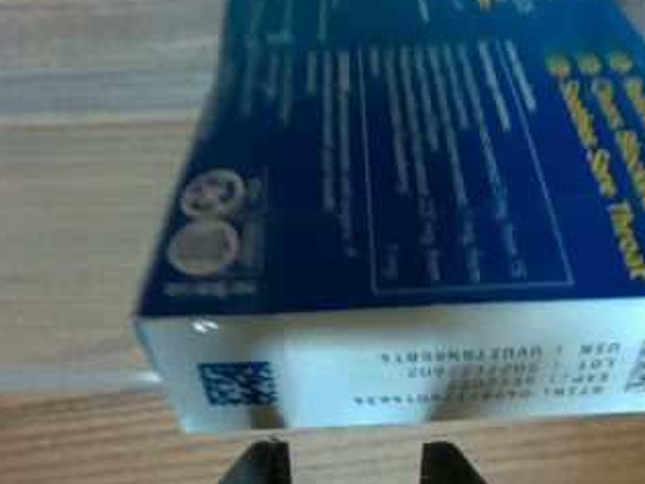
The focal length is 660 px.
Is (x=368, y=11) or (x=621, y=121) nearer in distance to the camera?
(x=621, y=121)

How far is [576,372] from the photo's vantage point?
0.275 feet

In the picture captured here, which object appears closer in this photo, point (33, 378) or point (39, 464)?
point (33, 378)

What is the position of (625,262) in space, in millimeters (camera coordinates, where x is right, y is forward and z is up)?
(37, 79, -2)

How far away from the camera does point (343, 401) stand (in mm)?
88

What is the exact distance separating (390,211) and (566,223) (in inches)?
0.90

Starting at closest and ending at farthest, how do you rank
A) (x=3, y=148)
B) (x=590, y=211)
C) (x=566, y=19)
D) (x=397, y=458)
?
(x=590, y=211) → (x=566, y=19) → (x=3, y=148) → (x=397, y=458)

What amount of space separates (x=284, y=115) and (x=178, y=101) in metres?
0.09

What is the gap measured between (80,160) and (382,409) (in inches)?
5.56

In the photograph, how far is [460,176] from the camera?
9.2 cm

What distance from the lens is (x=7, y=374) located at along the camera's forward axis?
0.24 meters

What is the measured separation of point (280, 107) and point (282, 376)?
0.05 metres

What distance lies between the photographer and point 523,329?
0.08m

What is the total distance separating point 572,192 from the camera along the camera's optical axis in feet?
0.29

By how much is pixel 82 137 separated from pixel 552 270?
0.15 metres

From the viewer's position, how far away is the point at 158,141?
193mm

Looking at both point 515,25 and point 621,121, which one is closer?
point 621,121

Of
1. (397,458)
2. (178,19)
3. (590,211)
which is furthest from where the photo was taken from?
(397,458)

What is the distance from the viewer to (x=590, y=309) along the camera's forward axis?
7.6 cm

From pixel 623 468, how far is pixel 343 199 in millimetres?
226

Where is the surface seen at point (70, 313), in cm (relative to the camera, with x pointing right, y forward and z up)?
(-8.5, 22.6, -2.4)

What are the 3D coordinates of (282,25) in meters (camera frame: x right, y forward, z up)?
(-0.008, 0.129, 0.042)

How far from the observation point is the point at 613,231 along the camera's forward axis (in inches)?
3.25
